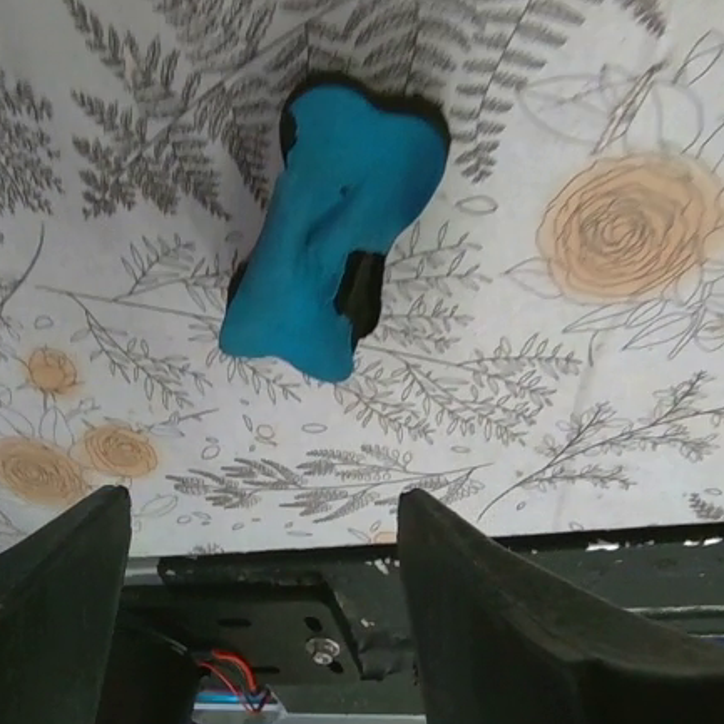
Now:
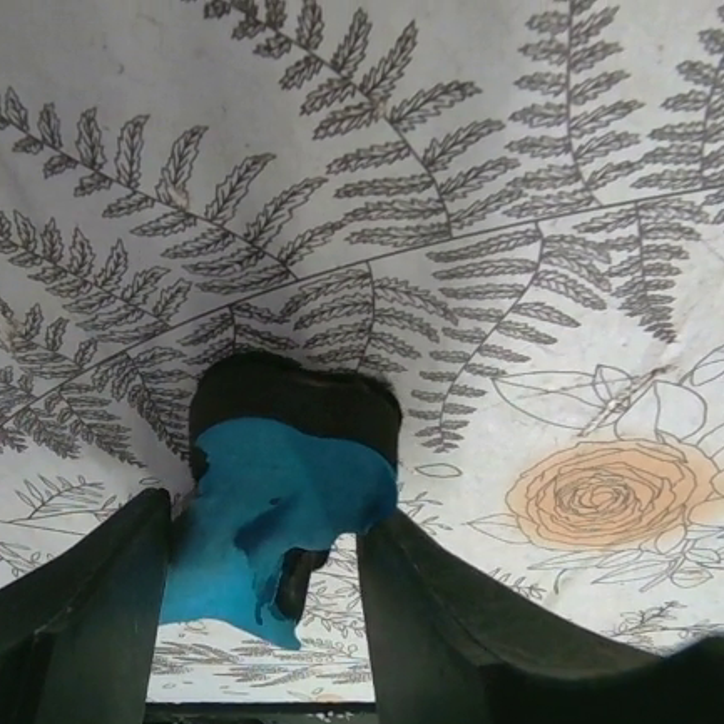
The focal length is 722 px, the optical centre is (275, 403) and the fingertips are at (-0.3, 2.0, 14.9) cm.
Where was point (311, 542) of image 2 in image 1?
[371, 239]
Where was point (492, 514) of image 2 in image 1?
[526, 259]
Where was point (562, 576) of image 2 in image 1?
[595, 340]
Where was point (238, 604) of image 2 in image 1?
[301, 334]
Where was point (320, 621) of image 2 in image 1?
[377, 418]
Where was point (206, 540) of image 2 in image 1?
[279, 242]
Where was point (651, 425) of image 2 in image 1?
[655, 135]
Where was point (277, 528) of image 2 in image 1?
[344, 220]
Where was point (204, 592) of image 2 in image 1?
[273, 315]
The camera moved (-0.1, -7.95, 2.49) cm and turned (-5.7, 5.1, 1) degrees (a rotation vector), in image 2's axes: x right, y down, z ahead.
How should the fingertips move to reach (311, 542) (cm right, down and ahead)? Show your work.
Match in image 1: (371, 239)
Lens distortion: small
Corrected for the turn = (371, 239) rotated by (5.7, -5.1, -1) degrees = (304, 162)
Shift in y = 162 - 542 = -380 px
Pixels from centre = 162 - 403 = -241 px
Depth = (focal length · move down - pixels from centre · move ahead) / shift = (722 · (-7.95) - (-241) · 2.49) / (-380) = (-5739.9 - (-600.09)) / (-380) = -5139.81 / (-380) = 13.5 cm
Right of the camera = (x - centre x) · depth / focal length = (311 - 275) · 13.5 / 722 = 0.7 cm
Down from the camera = (y - centre y) · depth / focal length = (542 - 403) · 13.5 / 722 = 2.6 cm
Offset = (right, down, depth) - fingertips = (0.7, 2.6, 13.5) - (-0.3, 2.0, 14.9) = (1.0, 0.6, -1.4) cm
Between the fingers? yes
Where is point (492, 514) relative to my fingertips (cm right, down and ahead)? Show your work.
Match in image 1: (526, 259)
Lens distortion: small
Corrected for the turn = (526, 259) rotated by (5.7, -5.1, -1) degrees = (458, 184)
Shift in y = 184 - 514 = -330 px
Pixels from centre = 184 - 403 = -219 px
Depth = (focal length · move down - pixels from centre · move ahead) / shift = (722 · (-7.95) - (-219) · 2.49) / (-330) = (-5739.9 - (-545.31)) / (-330) = -5194.59 / (-330) = 15.7 cm
Right of the camera = (x - centre x) · depth / focal length = (492 - 275) · 15.7 / 722 = 4.7 cm
Down from the camera = (y - centre y) · depth / focal length = (514 - 403) · 15.7 / 722 = 2.4 cm
Offset = (right, down, depth) - fingertips = (4.7, 2.4, 15.7) - (-0.3, 2.0, 14.9) = (5.0, 0.4, 0.8) cm
Between the fingers? no
